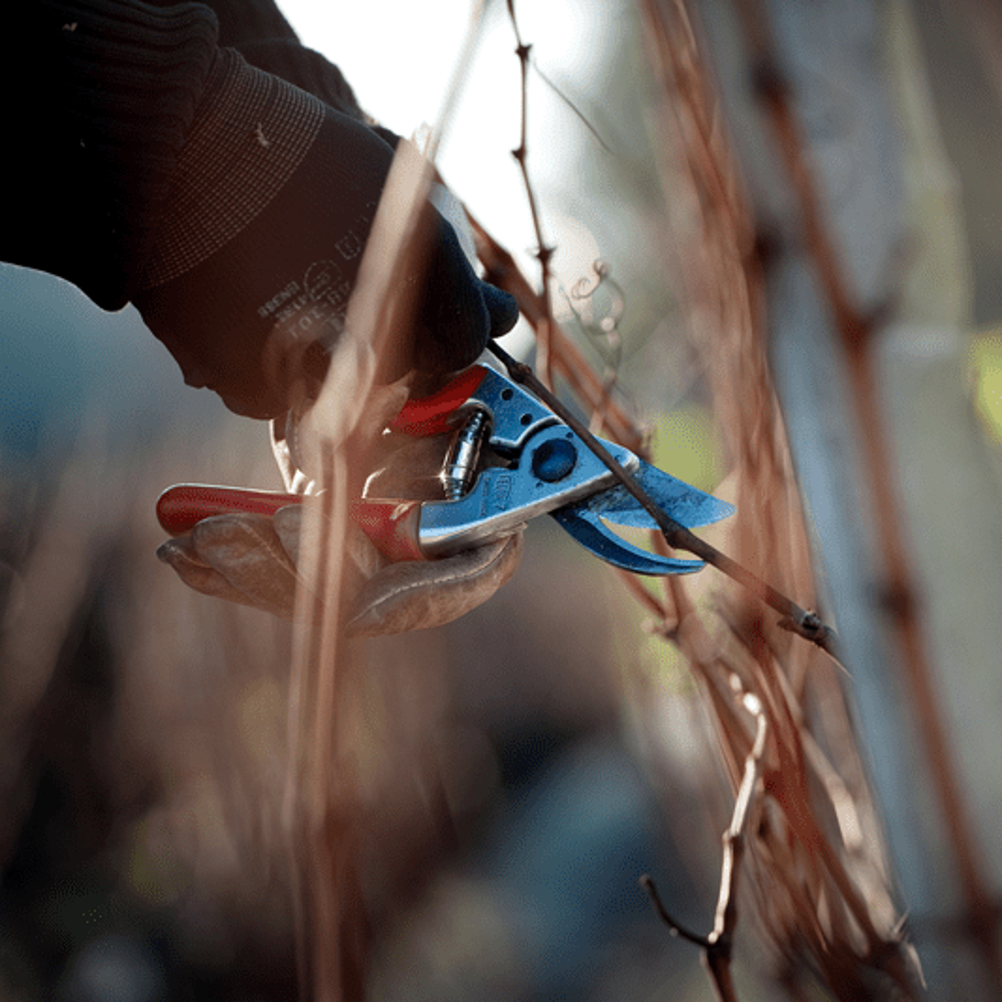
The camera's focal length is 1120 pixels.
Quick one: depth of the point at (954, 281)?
332 mm
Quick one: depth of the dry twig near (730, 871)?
374 mm
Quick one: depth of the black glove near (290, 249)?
411 mm
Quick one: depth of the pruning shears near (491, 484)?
460 mm
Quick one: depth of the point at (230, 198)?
404 mm
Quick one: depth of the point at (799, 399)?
330 mm
